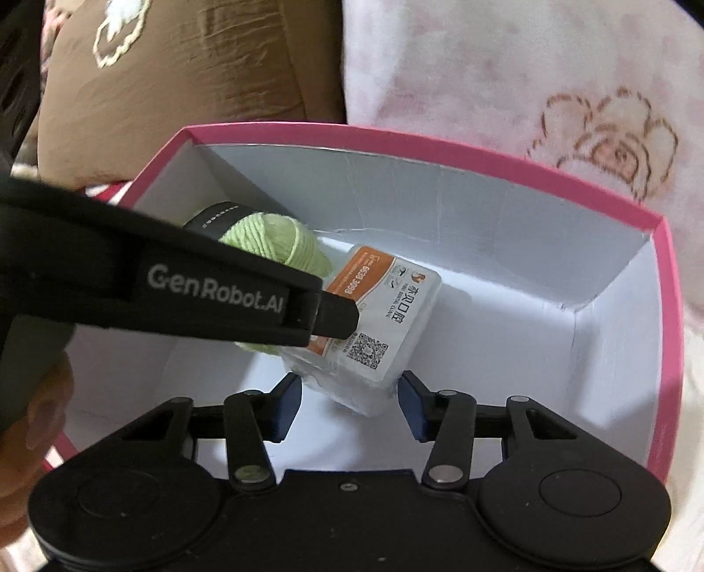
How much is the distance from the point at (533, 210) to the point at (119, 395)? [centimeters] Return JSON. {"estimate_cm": 28.1}
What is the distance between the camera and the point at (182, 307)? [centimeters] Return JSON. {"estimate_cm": 5.2}
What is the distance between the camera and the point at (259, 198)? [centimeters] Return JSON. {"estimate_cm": 22.5}
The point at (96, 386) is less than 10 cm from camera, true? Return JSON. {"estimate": false}
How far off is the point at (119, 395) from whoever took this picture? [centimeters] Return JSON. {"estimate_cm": 18.7}
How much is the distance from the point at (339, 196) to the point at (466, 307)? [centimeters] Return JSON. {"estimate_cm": 10.7}
